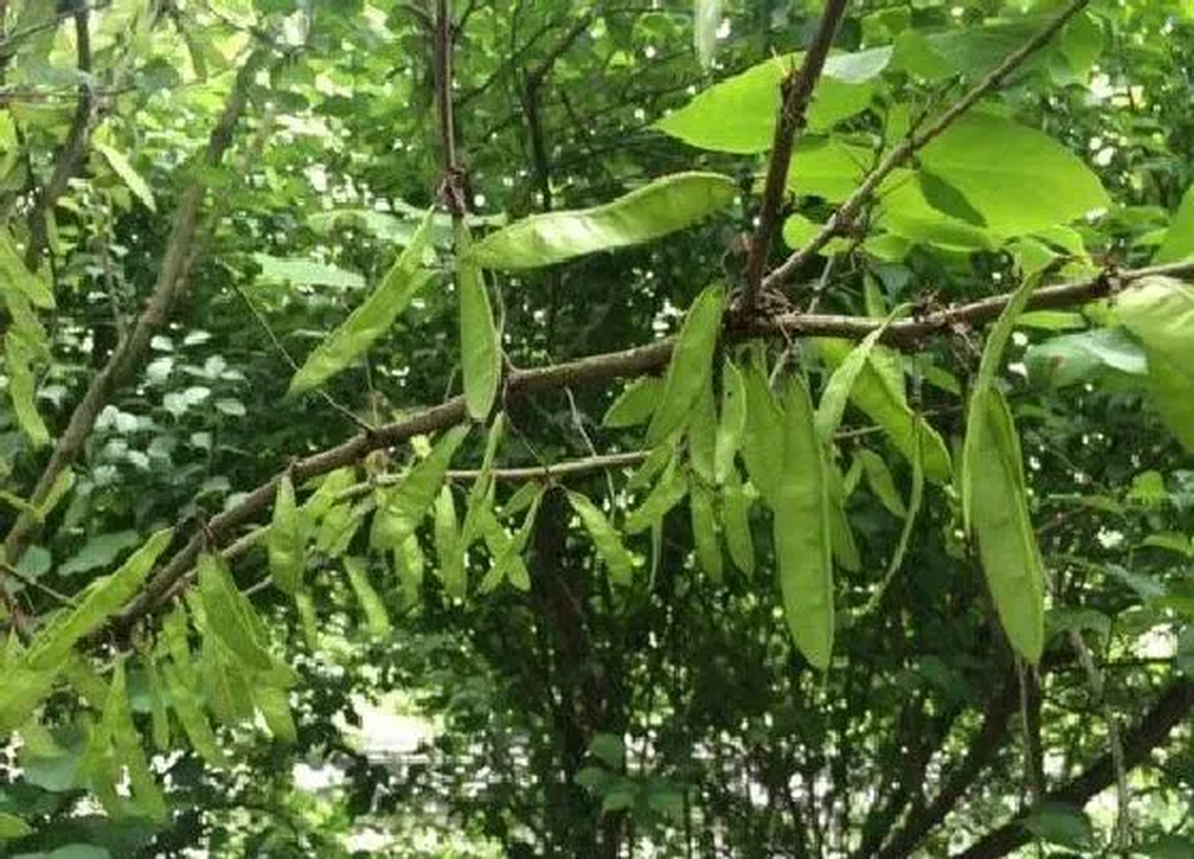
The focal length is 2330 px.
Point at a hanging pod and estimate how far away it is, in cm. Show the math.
Location: (804, 529)
Endpoints: (794, 376), (813, 666)
Size in pixels = √((813 − 794)² + (666 − 376)²) = 291 px
True size ≈ 7.7 cm
Distance = focal length × true size / size in pixels = 2330 × 7.7 / 291 = 61.7 cm
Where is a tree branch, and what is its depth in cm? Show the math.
Location: (604, 371)
Endpoints: (118, 619), (1192, 261)
Size in pixels = √((1192 − 118)² + (619 − 261)²) = 1132 px
True size ≈ 34.3 cm
Distance = focal length × true size / size in pixels = 2330 × 34.3 / 1132 = 70.6 cm
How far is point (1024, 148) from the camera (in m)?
0.635
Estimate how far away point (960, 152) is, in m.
0.638
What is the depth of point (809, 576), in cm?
62.2
